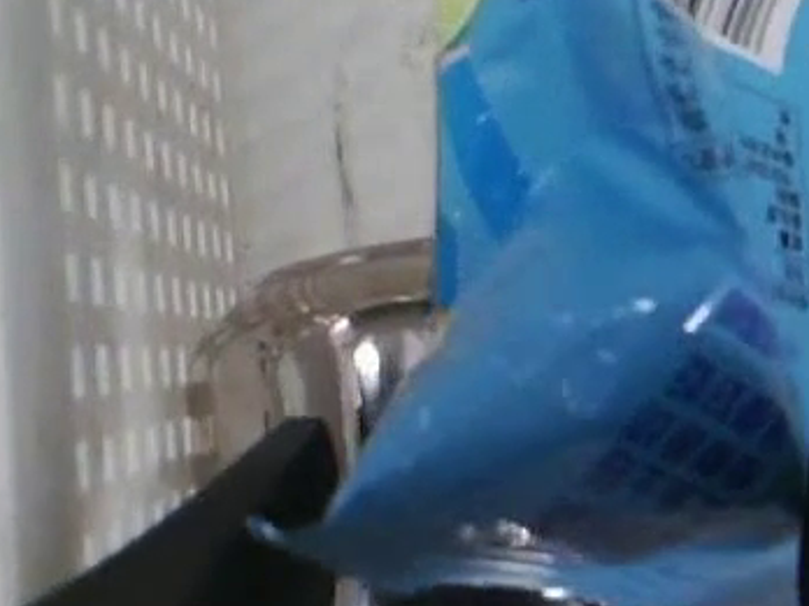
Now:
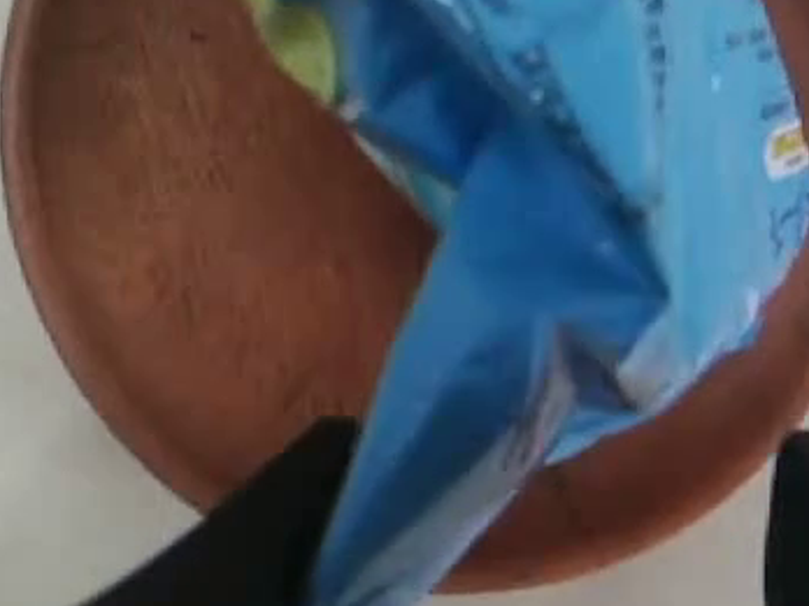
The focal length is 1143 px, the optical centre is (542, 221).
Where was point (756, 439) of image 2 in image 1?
out of view
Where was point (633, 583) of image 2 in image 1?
out of view
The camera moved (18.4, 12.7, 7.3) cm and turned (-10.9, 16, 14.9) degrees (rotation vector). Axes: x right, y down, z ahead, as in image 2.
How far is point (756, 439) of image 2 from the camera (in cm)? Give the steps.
Match in image 1: out of view, so can't triangulate
Estimated depth ≈ 21.0 cm
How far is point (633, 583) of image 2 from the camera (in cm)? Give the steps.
Match in image 1: out of view, so can't triangulate
Estimated depth ≈ 21.5 cm
